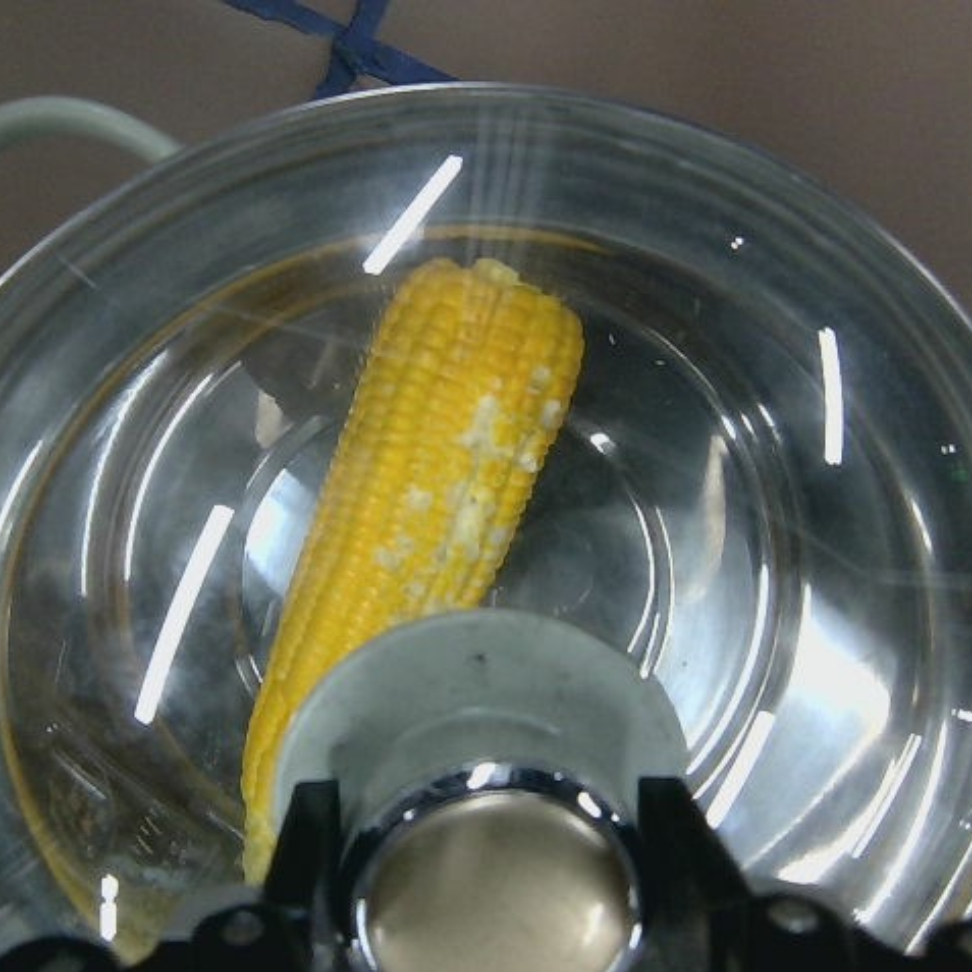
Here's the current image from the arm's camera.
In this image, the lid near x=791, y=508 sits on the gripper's right.
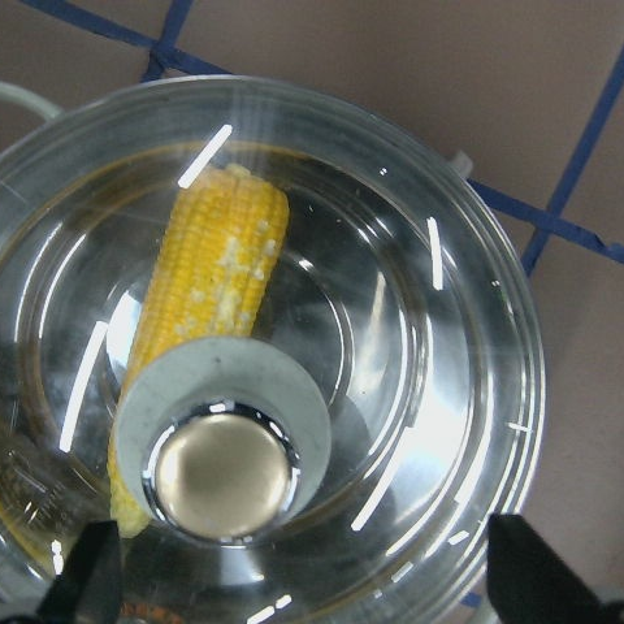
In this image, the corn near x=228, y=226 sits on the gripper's left.
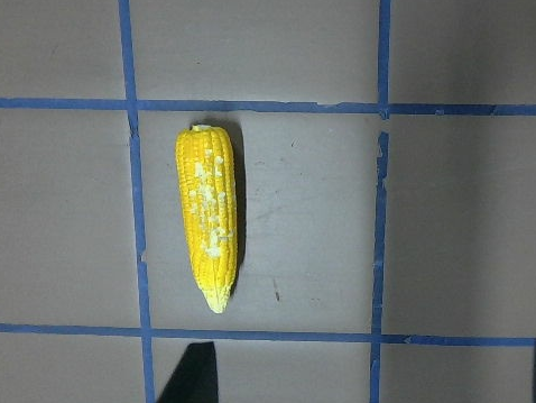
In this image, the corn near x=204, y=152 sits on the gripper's left.
